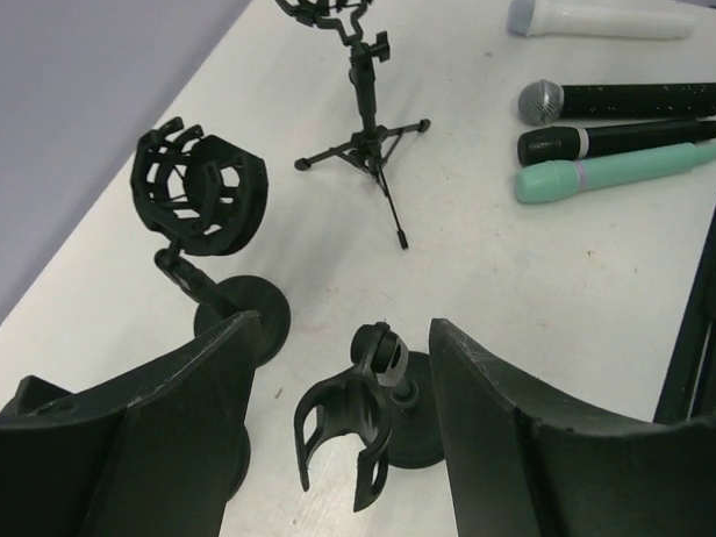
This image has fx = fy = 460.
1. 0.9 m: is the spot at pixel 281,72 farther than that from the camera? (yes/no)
no
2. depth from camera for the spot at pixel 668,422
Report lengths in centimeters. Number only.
44.0
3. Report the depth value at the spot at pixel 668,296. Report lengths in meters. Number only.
0.482
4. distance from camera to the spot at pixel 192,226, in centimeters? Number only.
32.0
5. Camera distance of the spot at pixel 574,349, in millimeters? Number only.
472
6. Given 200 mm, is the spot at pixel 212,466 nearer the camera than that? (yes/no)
yes
